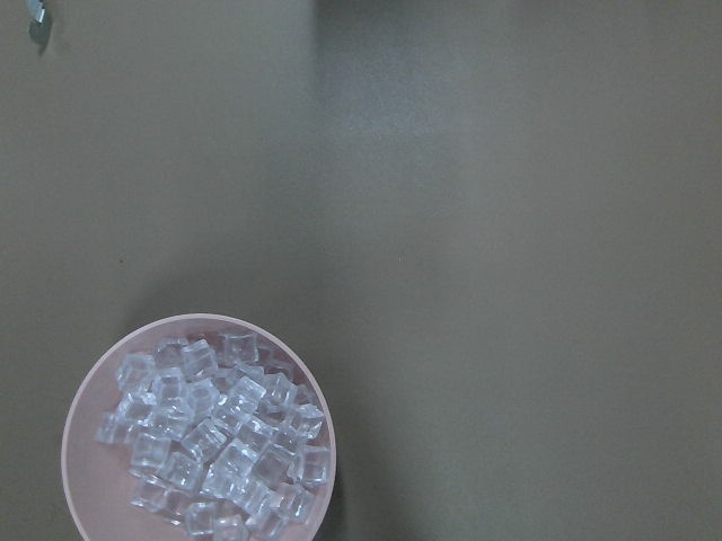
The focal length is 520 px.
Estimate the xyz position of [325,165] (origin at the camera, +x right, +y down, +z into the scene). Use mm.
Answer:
(-34, -96, 484)

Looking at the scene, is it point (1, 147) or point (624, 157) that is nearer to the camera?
point (624, 157)

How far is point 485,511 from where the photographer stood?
1.448ft

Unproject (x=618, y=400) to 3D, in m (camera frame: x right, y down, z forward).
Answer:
(0.219, 0.113, 0.444)

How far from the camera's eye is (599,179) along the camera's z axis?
0.466 m

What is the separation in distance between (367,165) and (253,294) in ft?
0.521

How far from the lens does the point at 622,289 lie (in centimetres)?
45.4

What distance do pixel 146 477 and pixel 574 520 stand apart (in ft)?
1.154

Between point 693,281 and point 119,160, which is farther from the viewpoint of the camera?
point 119,160

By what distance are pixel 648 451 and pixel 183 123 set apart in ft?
1.670

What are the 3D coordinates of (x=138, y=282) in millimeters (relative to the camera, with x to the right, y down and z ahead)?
(-209, 13, 486)

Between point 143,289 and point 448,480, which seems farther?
point 143,289

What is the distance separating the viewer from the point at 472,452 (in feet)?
1.468

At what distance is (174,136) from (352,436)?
1.065 ft

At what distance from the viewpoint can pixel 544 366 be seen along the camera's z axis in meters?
0.451

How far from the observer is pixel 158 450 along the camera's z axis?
1.317ft

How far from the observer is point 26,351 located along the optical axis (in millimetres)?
486

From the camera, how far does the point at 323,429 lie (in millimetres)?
400

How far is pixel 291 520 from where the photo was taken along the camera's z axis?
39.9 cm

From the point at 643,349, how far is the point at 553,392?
0.086 m

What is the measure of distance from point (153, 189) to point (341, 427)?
0.924ft
